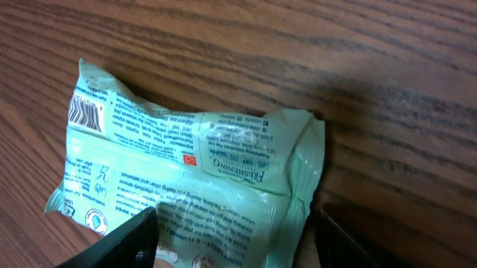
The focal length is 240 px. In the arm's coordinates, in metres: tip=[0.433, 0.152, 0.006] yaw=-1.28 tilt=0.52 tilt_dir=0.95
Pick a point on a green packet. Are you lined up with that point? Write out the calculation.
Green packet: pixel (224, 167)
Where the gripper would land: (235, 221)
Gap right in the image ≈ -0.003 m
Gap up in the image ≈ 0.022 m
Image right, in the arm's axes = (cos(yaw), sin(yaw)) = (cos(-1.28), sin(-1.28)) = (0.287, -0.958)
Image up, in the arm's axes = (-sin(yaw), cos(yaw)) = (0.958, 0.287)
Move = gap right × image right + gap up × image up = -0.003 × (0.287, -0.958) + 0.022 × (0.958, 0.287) = (0.020, 0.009) m
Target = tip + move = (0.433, 0.152) + (0.020, 0.009) = (0.453, 0.161) m
Length of the move = √(0.020² + 0.009²) = 0.022 m
Lined up (within 0.02 m)? 0.022 ≥ 0.02, so no
